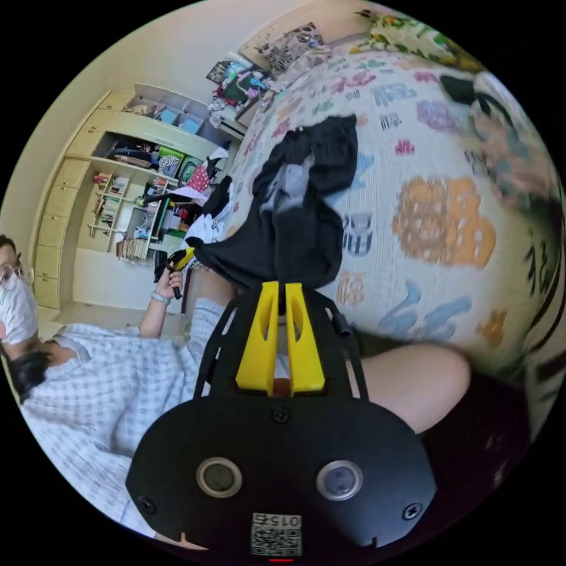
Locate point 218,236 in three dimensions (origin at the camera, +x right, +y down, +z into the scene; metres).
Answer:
(-0.306, -0.243, 0.731)

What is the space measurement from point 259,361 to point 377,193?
0.340m

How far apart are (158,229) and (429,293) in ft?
8.926

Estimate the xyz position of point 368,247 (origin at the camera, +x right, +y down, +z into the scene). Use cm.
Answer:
(15.2, -7.2, 26.4)

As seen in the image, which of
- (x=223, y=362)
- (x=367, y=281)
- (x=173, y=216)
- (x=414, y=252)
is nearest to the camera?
(x=223, y=362)

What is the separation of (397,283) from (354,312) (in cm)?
9.6

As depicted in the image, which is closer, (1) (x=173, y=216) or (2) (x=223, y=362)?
(2) (x=223, y=362)

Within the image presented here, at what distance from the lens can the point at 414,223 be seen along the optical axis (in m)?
0.206

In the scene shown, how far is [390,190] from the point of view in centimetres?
23.6

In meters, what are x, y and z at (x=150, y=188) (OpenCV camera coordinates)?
(-1.961, -1.474, 1.719)

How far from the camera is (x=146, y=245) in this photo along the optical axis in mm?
1783

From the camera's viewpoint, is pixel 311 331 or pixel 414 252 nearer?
pixel 311 331

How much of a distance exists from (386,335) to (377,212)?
0.223m

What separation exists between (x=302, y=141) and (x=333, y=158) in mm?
204

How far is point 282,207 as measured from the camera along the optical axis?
42.8cm

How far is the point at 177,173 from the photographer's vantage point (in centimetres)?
174.9

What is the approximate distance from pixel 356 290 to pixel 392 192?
19.6cm

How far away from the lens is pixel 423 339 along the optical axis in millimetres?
200

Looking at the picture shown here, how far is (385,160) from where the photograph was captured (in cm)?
23.8

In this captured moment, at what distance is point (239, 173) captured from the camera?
740 millimetres

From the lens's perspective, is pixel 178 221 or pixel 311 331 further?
pixel 178 221

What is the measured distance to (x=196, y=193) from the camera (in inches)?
44.94

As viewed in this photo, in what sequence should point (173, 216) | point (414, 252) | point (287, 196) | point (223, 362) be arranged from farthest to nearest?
point (173, 216) > point (287, 196) > point (414, 252) > point (223, 362)
